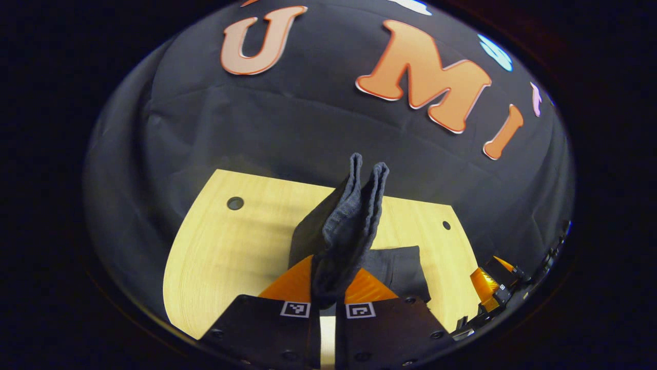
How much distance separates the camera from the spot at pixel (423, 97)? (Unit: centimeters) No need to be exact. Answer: Roughly 33 cm.
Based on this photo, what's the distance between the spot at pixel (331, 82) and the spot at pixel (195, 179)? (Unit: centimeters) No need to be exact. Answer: Roughly 69 cm.
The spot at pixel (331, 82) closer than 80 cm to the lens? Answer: Yes.
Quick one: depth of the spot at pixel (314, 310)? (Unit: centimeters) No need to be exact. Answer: Roughly 6 cm.
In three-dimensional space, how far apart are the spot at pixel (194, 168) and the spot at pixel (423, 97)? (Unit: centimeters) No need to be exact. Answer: Roughly 87 cm.
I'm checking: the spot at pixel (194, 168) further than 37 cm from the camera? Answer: Yes.
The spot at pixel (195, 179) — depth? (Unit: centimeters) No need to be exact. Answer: Roughly 56 cm.
